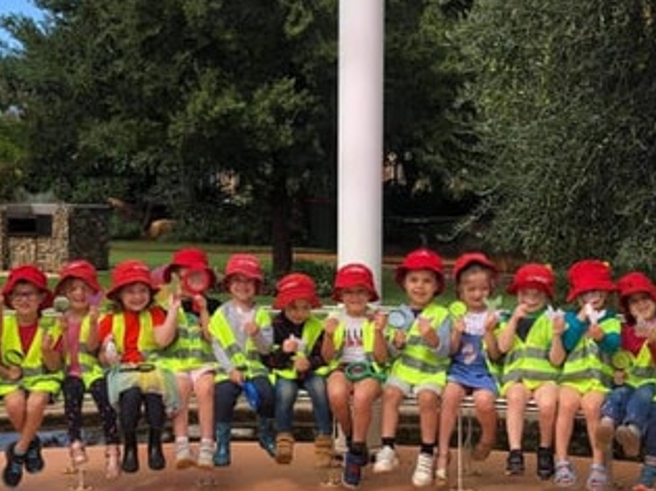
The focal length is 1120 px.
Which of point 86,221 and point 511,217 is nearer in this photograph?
point 511,217

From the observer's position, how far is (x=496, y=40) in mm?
9164

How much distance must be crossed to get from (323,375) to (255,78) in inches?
411

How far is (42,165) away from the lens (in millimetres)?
26610

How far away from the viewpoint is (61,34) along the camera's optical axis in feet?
54.1

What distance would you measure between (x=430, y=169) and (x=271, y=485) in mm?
14558

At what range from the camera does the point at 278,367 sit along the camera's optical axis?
5316mm

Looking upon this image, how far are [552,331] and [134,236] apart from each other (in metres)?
25.5

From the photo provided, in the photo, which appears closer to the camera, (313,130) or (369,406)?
(369,406)

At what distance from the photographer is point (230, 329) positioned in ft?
17.4

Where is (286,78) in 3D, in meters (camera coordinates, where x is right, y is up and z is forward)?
(-0.56, 2.27, 15.08)

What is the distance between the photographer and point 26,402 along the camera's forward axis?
504 cm

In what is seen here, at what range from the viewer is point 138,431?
5360mm

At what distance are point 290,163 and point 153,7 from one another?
9.73 feet

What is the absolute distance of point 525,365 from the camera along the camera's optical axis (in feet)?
16.8

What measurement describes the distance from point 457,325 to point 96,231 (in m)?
14.9

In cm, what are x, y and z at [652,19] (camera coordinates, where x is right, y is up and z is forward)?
(222, 155, 772)

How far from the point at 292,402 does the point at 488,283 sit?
1.07 meters

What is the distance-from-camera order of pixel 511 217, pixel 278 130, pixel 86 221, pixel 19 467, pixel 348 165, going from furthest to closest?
pixel 86 221 > pixel 278 130 > pixel 511 217 > pixel 348 165 > pixel 19 467

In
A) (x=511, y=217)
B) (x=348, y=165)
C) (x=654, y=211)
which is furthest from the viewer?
(x=511, y=217)

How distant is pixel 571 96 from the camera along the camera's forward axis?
339 inches

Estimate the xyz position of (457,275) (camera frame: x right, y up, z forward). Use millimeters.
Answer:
(620, -144, 5438)

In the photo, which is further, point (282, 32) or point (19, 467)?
point (282, 32)
